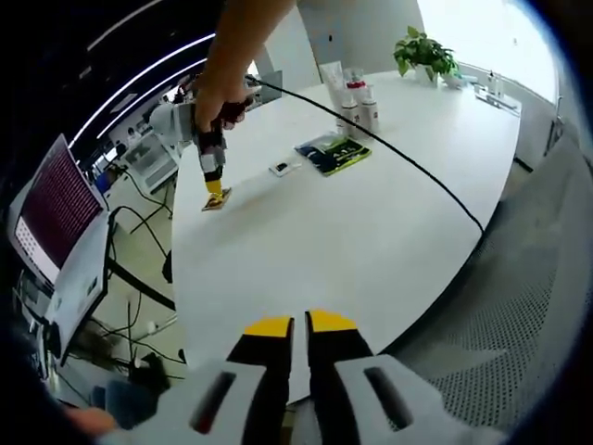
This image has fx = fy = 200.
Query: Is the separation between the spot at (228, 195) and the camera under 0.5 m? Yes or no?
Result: Yes.
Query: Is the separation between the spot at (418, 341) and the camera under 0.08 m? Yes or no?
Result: No.
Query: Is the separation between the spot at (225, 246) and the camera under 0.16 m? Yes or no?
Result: No.
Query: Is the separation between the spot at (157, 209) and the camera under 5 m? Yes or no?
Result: Yes.
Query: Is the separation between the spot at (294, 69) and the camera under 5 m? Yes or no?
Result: Yes.
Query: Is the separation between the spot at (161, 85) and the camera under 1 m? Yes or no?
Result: No.
